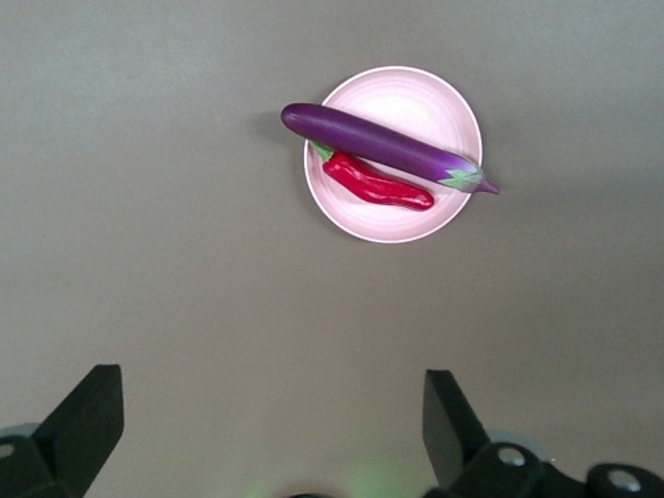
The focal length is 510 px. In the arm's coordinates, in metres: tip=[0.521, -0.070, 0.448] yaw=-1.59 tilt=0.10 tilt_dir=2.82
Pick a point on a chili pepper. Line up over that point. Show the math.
Chili pepper: at (376, 187)
Where the gripper would land: (308, 187)
Gap right in the image ≈ 0.076 m
Gap up in the image ≈ 0.006 m
Image right, in the arm's axes = (cos(yaw), sin(yaw)) = (cos(-1.59), sin(-1.59)) = (-0.019, -1.000)
Image up, in the arm's axes = (-sin(yaw), cos(yaw)) = (1.000, -0.019)
Move = gap right × image right + gap up × image up = 0.076 × (-0.019, -1.000) + 0.006 × (1.000, -0.019) = (0.005, -0.076) m
Goal = tip + move = (0.521, -0.070) + (0.005, -0.076) = (0.526, -0.146) m
Length of the move = √(0.005² + (-0.076)²) = 0.076 m
Lined up already (within 0.02 m)? 0.076 ≥ 0.02, so no
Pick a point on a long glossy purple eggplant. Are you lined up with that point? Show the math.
Long glossy purple eggplant: at (359, 137)
Where the gripper would land: (308, 187)
Gap right in the image ≈ 0.055 m
Gap up in the image ≈ 0.062 m
Image right, in the arm's axes = (cos(yaw), sin(yaw)) = (cos(-1.59), sin(-1.59)) = (-0.019, -1.000)
Image up, in the arm's axes = (-sin(yaw), cos(yaw)) = (1.000, -0.019)
Move = gap right × image right + gap up × image up = 0.055 × (-0.019, -1.000) + 0.062 × (1.000, -0.019) = (0.061, -0.056) m
Goal = tip + move = (0.521, -0.070) + (0.061, -0.056) = (0.582, -0.126) m
Length of the move = √(0.061² + (-0.056)²) = 0.083 m
Lined up (within 0.02 m)? 0.083 ≥ 0.02, so no
